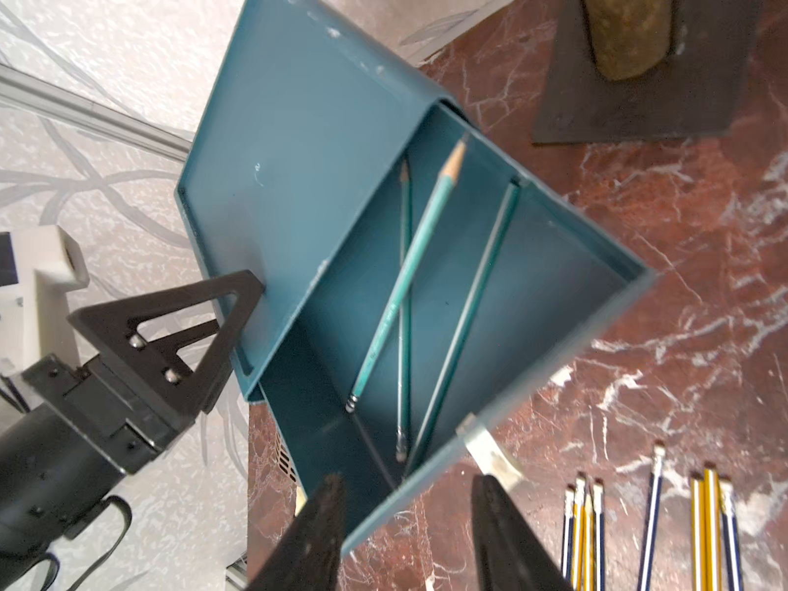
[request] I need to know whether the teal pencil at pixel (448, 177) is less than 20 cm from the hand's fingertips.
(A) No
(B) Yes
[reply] B
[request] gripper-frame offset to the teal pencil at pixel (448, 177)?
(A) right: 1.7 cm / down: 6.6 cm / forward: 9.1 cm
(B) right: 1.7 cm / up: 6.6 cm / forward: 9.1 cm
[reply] B
